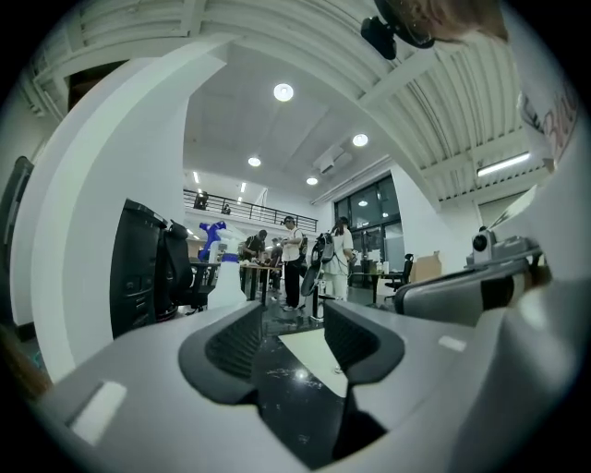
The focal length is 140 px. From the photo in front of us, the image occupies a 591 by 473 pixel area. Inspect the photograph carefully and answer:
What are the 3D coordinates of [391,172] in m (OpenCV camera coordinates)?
(3.400, -2.252, 4.137)

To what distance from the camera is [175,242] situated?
3.551ft

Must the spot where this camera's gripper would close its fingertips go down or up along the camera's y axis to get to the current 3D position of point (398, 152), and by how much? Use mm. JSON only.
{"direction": "up", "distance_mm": 1167}

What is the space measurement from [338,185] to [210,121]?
561.5cm

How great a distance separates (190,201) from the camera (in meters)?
4.892

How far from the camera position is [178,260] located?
102.4 cm

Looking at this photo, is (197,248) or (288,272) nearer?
(288,272)

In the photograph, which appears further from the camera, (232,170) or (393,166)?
(232,170)

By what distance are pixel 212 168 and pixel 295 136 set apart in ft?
12.669

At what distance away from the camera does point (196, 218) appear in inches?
180.99

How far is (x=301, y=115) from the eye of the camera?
3.530 m

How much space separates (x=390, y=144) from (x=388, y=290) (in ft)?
11.580

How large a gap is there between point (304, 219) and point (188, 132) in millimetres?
6326

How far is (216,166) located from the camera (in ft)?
17.472

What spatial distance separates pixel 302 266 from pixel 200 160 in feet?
20.521

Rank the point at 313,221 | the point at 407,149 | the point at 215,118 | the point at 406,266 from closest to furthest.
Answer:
the point at 407,149, the point at 406,266, the point at 215,118, the point at 313,221

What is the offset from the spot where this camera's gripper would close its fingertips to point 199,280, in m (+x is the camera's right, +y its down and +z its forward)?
(-0.774, 0.304, 0.845)

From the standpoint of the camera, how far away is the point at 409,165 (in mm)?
1626

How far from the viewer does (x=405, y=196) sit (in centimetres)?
366.2

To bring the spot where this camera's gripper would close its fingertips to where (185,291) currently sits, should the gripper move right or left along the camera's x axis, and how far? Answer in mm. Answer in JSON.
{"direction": "left", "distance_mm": 968}

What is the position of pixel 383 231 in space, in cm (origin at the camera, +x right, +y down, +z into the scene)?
(322.6, -15.2, 459.7)

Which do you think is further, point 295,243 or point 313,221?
point 313,221

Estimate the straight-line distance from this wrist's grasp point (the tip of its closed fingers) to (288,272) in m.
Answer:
2.431

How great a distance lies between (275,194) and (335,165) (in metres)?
3.067

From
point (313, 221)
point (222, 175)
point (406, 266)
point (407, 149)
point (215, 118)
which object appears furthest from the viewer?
point (313, 221)

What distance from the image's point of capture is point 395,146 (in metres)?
1.372

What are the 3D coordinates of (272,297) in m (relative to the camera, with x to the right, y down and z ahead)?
(-0.539, 1.505, 3.172)
